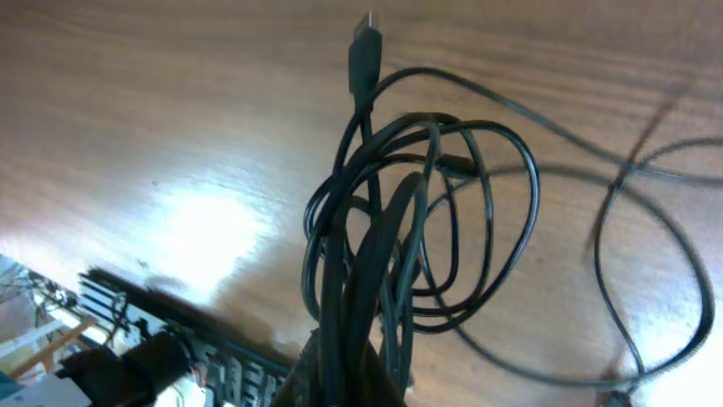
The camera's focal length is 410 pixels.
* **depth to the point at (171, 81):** 42.2 centimetres
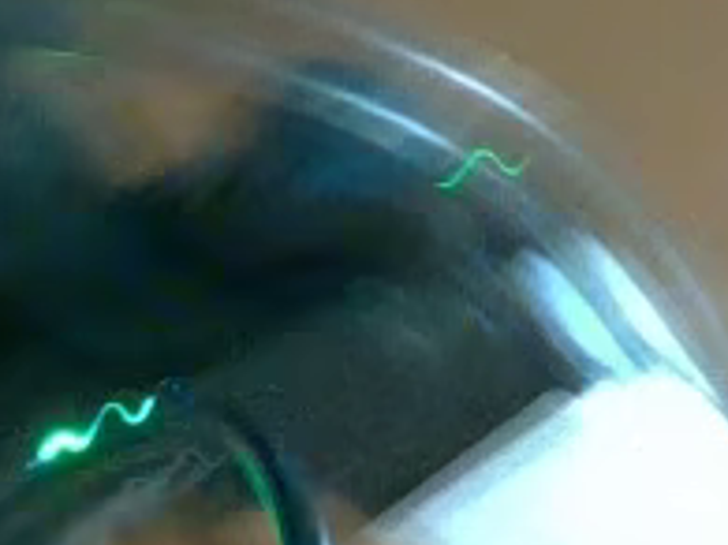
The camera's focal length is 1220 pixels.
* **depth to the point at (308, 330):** 19.3 centimetres
